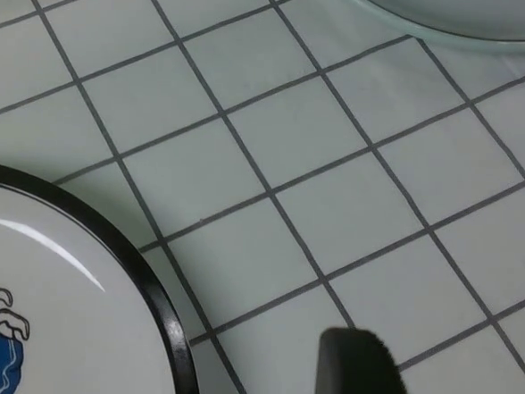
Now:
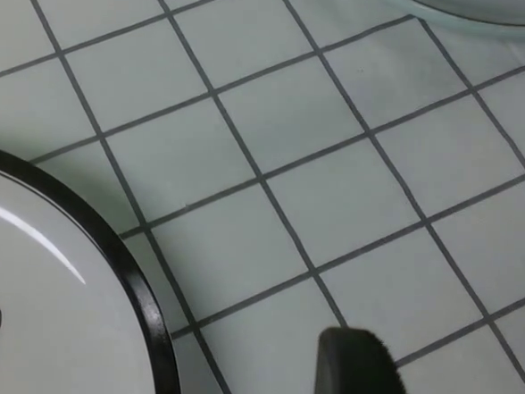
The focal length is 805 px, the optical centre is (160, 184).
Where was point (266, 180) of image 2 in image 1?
[275, 194]
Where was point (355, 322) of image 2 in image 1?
[361, 324]
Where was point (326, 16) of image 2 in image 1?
[328, 38]
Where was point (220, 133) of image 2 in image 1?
[231, 151]
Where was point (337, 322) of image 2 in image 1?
[345, 325]
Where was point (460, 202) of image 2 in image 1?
[461, 210]
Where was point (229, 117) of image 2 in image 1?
[238, 136]
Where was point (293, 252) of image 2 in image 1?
[303, 261]
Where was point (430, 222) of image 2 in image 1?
[433, 230]
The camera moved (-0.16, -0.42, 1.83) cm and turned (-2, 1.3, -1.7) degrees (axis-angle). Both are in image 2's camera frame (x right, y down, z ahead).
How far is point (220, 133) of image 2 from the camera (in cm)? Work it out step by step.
Same point in image 1: (231, 151)
Lens distortion: small
With the camera's turn undone = (231, 151) rotated by (2, -1.3, 1.7) degrees = (214, 125)
Disparity in y = 125 − 133 = -8 px, too small to triangulate
Depth by eye ≈ 31.2 cm
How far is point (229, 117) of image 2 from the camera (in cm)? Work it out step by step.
Same point in image 1: (238, 136)
Lens distortion: small
With the camera's turn undone = (238, 136) rotated by (2, -1.3, 1.7) degrees = (222, 110)
Disparity in x = 222 − 229 = -7 px, too small to triangulate
Depth by eye ≈ 31.5 cm
